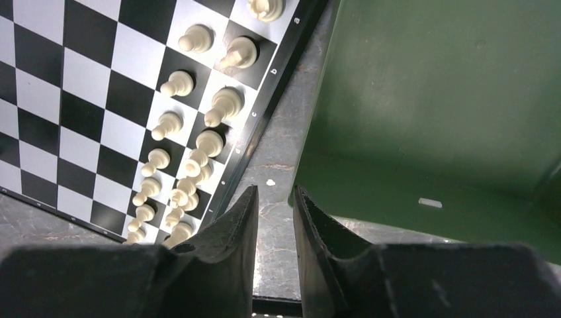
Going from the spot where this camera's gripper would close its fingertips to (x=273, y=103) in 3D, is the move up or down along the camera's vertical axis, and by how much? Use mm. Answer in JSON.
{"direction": "up", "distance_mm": 54}

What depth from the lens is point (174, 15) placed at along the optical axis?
0.167 meters

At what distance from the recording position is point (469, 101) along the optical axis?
18.3cm

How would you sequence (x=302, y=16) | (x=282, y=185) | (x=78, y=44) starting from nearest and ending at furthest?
(x=302, y=16), (x=78, y=44), (x=282, y=185)

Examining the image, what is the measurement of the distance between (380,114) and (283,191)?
98 mm

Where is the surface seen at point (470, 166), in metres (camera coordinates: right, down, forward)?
(0.138, 0.005, 0.204)

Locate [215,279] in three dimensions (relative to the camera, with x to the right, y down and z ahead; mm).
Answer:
(-11, 20, 48)

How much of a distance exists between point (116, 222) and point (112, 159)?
7.1 centimetres

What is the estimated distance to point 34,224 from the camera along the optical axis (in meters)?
0.305

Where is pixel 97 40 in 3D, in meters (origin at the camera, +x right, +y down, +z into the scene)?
(-0.116, -0.076, 0.181)

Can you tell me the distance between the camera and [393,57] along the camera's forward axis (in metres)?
0.176

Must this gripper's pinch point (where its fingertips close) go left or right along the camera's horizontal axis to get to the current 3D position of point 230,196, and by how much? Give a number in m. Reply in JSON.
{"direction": "left", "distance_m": 0.037}

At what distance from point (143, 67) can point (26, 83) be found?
0.307 feet

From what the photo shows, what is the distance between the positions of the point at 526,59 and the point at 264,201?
0.665ft

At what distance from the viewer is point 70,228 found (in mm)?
300

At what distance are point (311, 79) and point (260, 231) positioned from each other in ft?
0.481

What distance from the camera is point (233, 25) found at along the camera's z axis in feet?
0.545

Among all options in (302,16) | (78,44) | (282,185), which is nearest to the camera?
(302,16)

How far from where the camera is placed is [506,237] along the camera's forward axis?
0.555ft

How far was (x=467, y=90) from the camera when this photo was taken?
180 millimetres

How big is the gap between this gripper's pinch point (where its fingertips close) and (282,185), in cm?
8.8

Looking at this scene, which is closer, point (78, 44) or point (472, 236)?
point (472, 236)

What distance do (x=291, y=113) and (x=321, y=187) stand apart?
0.060 metres

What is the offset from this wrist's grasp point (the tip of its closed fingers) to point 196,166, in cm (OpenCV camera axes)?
(-4.8, -1.3, 2.5)

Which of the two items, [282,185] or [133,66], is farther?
[282,185]

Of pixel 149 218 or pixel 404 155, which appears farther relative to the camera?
pixel 149 218

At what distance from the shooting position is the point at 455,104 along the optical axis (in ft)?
0.607
